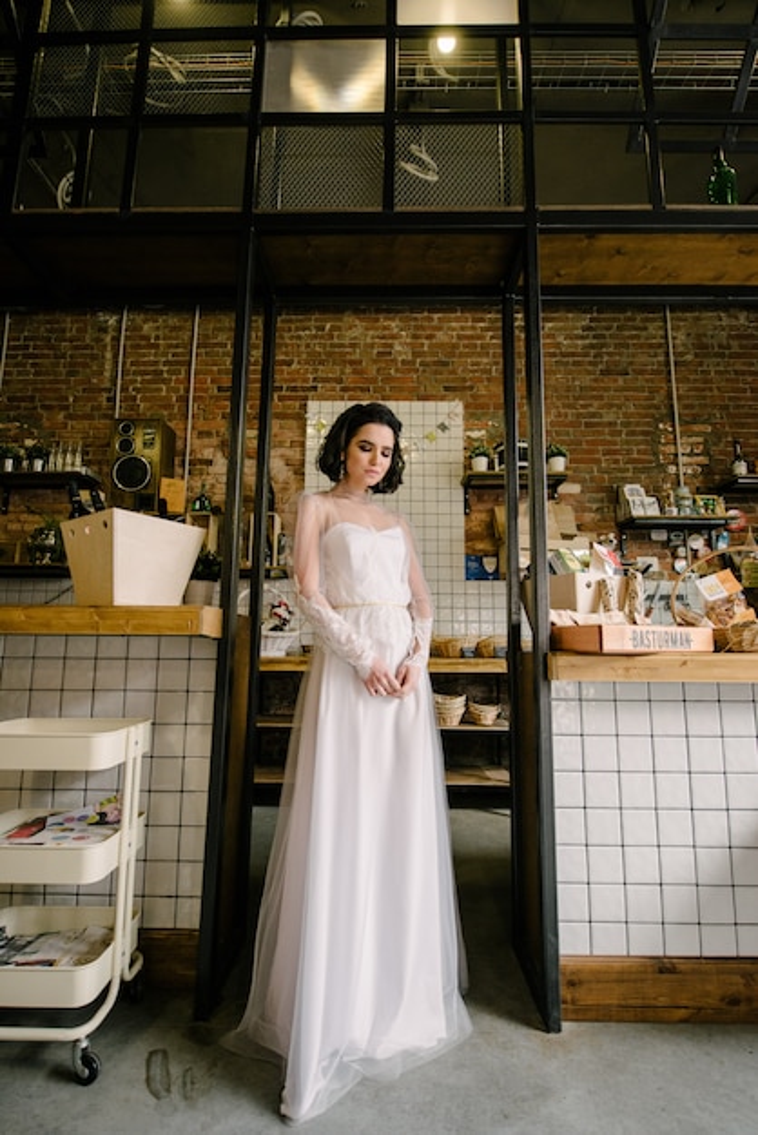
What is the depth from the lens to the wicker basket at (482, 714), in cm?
436.3
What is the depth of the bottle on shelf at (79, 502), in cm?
211.5
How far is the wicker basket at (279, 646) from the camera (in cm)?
451.2
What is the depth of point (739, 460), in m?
4.848
